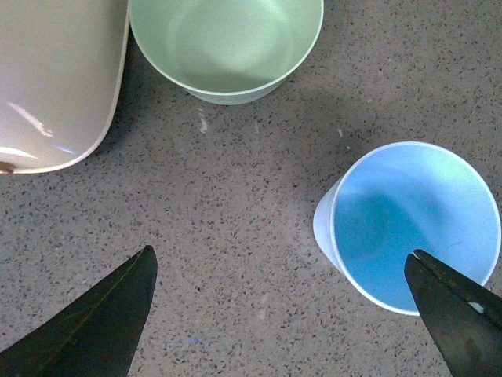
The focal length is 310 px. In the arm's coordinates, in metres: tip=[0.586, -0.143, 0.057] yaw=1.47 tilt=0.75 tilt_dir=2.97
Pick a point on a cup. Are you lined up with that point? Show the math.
Cup: pixel (456, 220)
Going straight down, the gripper lands at: (248, 261)
Offset right in the image ≈ 0.097 m
Offset up in the image ≈ 0.022 m
Image right, in the arm's axes = (cos(yaw), sin(yaw)) = (cos(1.47), sin(1.47)) = (0.101, 0.995)
Image up, in the arm's axes = (-sin(yaw), cos(yaw)) = (-0.995, 0.101)
Move = offset right · image right + offset up · image up = 0.097 · (0.101, 0.995) + 0.022 · (-0.995, 0.101) = (-0.012, 0.099) m
Target = tip + move = (0.586, -0.143) + (-0.012, 0.099) = (0.574, -0.044) m
Distance to move = √((-0.012)² + 0.099²) = 0.100 m
Lined up (within 0.02 m)? 0.100 ≥ 0.02, so no
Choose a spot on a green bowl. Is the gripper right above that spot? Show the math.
Green bowl: pixel (229, 50)
Going straight down, the gripper lands at: (248, 261)
Offset right in the image ≈ -0.019 m
Offset up in the image ≈ 0.149 m
Image right, in the arm's axes = (cos(yaw), sin(yaw)) = (cos(1.47), sin(1.47)) = (0.101, 0.995)
Image up, in the arm's axes = (-sin(yaw), cos(yaw)) = (-0.995, 0.101)
Move = offset right · image right + offset up · image up = -0.019 · (0.101, 0.995) + 0.149 · (-0.995, 0.101) = (-0.150, -0.004) m
Target = tip + move = (0.586, -0.143) + (-0.150, -0.004) = (0.436, -0.147) m
Distance to move = √((-0.150)² + (-0.004)²) = 0.150 m
Lined up (within 0.02 m)? 0.150 ≥ 0.02, so no
